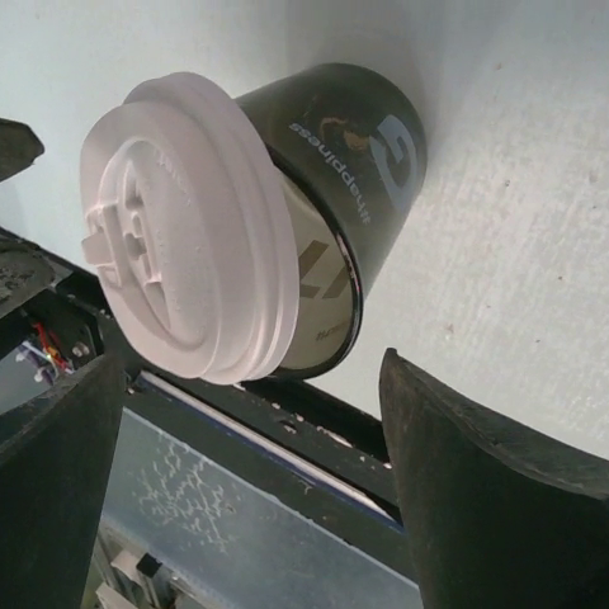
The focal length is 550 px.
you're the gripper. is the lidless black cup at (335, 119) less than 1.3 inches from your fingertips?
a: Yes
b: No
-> b
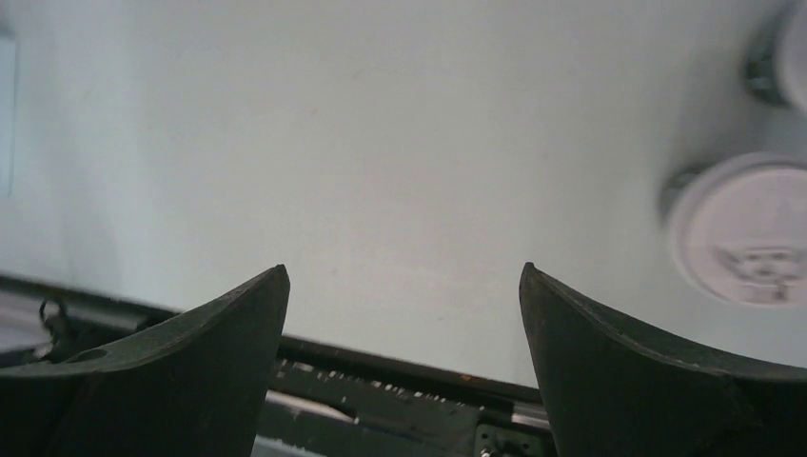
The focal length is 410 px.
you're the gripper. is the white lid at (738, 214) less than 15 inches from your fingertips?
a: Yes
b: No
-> a
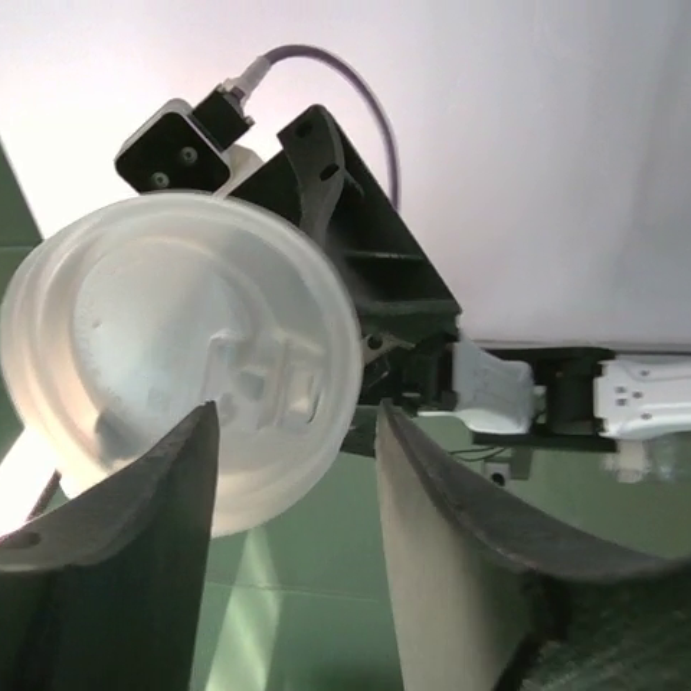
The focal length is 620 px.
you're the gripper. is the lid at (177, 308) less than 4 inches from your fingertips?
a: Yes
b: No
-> a
